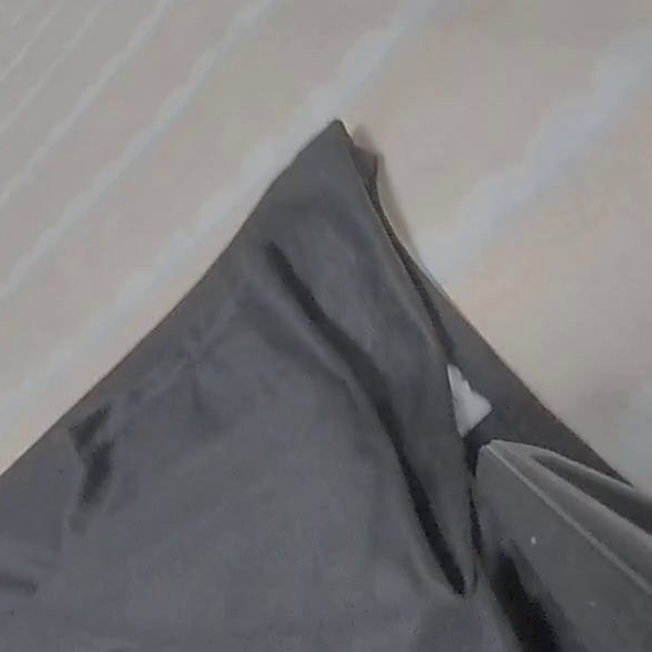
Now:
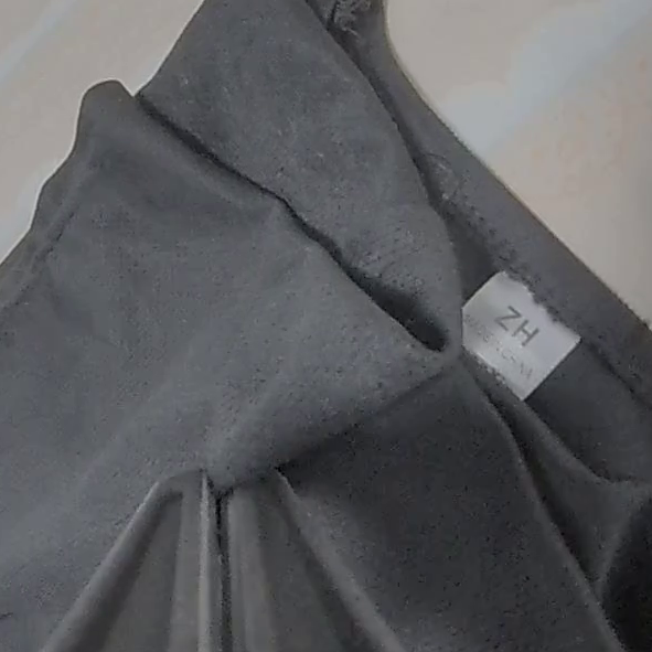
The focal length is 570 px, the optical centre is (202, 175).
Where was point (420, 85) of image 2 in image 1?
[397, 227]
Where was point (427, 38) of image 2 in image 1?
[403, 191]
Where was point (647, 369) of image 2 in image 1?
[534, 427]
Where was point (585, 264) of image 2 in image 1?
[497, 356]
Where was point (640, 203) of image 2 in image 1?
[538, 314]
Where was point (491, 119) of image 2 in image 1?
[443, 253]
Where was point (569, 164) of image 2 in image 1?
[493, 286]
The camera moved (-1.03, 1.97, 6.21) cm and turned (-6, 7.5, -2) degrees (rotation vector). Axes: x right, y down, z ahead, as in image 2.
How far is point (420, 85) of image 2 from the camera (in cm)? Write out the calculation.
Same point in image 1: (397, 227)
Lens distortion: too large to triangulate
Depth by eye ≈ 12.3 cm
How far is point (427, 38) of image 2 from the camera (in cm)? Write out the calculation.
Same point in image 1: (403, 191)
Lens distortion: too large to triangulate
Depth by eye ≈ 12.6 cm
